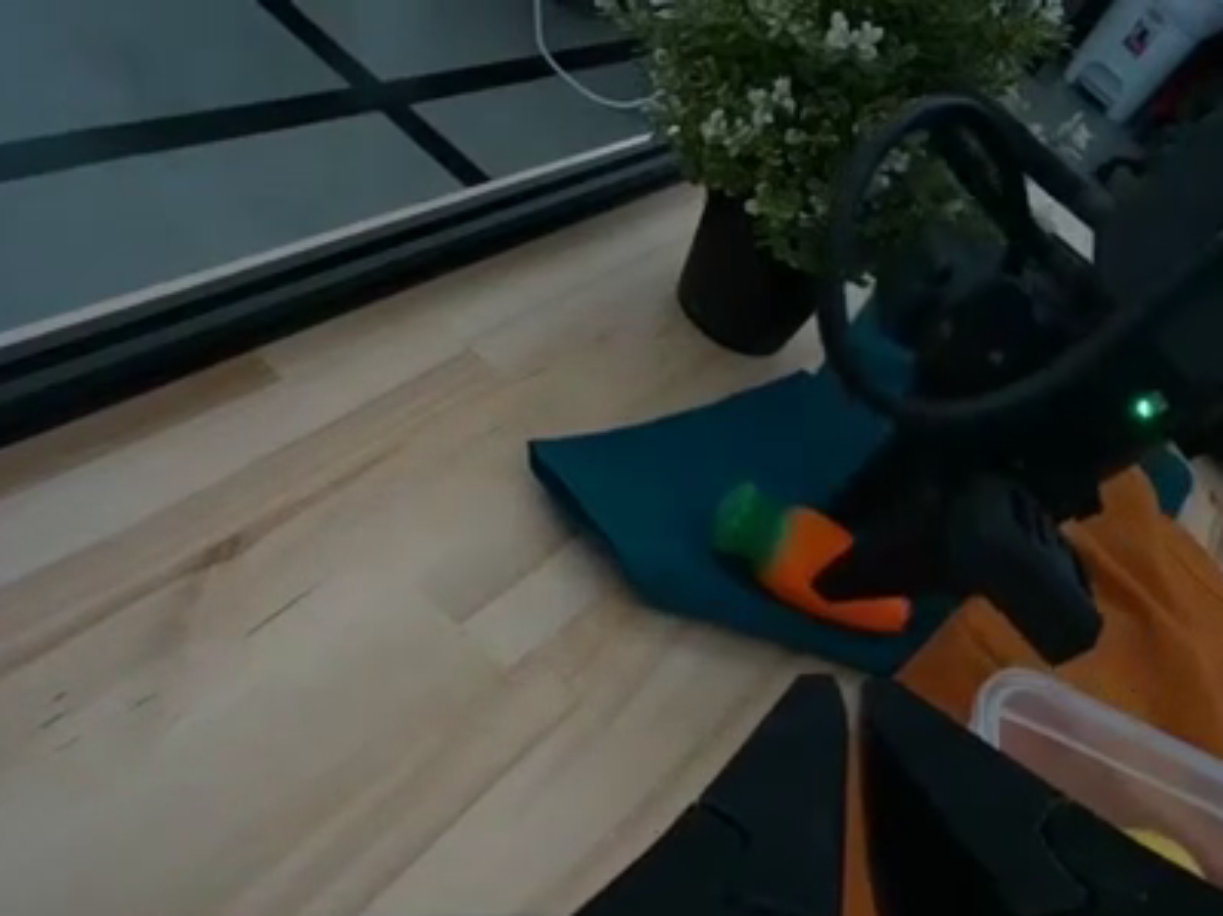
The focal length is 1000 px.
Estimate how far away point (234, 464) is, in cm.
33.7
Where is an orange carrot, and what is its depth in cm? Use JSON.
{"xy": [770, 534], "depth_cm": 39.6}
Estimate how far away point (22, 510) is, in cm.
29.5
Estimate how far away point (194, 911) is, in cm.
25.5
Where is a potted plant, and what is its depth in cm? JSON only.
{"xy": [786, 75], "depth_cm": 37.1}
